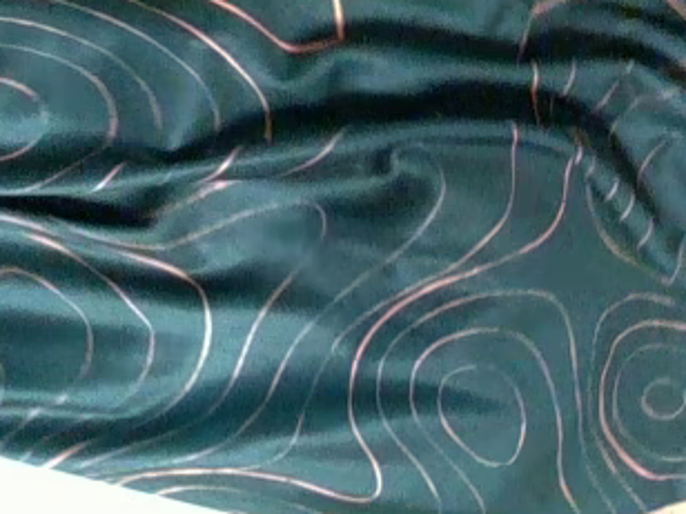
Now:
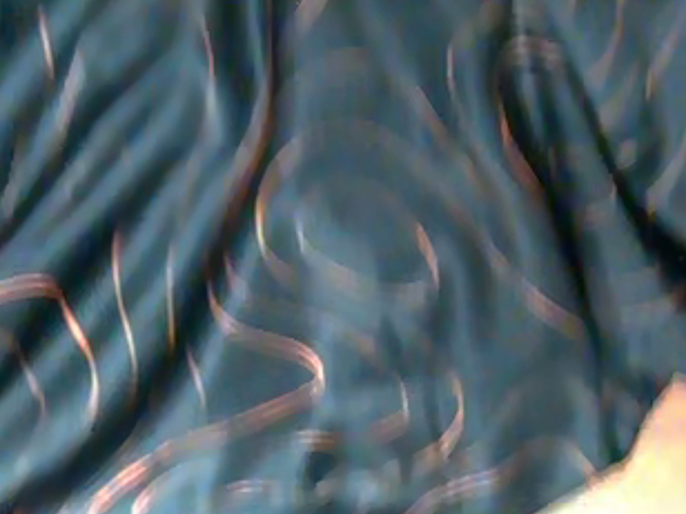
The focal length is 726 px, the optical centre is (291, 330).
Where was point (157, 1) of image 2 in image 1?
out of view
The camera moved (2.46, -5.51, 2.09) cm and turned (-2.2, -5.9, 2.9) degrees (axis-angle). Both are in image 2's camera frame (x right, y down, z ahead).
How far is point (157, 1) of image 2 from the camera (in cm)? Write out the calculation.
Match in image 1: out of view, so can't triangulate
Depth by eye ≈ 19.8 cm
